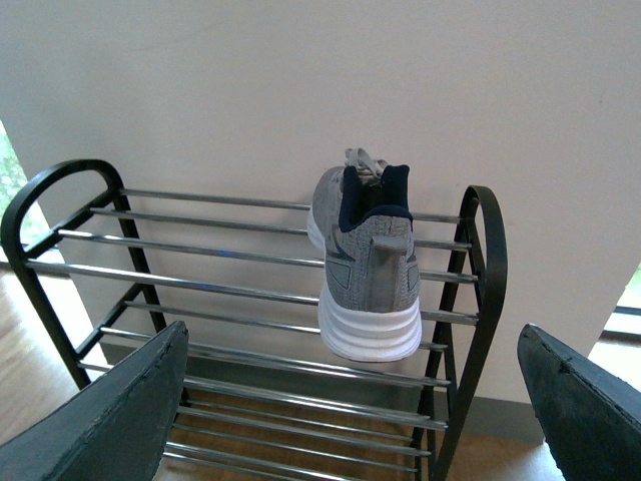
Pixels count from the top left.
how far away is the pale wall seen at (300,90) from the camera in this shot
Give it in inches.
I'd estimate 19.2 in.
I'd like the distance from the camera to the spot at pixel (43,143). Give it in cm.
58.6 cm or so.
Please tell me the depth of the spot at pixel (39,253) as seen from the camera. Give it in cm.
Approximately 45.7 cm.
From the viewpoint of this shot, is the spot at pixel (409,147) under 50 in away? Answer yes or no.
yes
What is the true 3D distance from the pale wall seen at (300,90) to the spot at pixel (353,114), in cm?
Straight line: 7.0 cm.
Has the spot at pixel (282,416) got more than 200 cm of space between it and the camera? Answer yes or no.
no
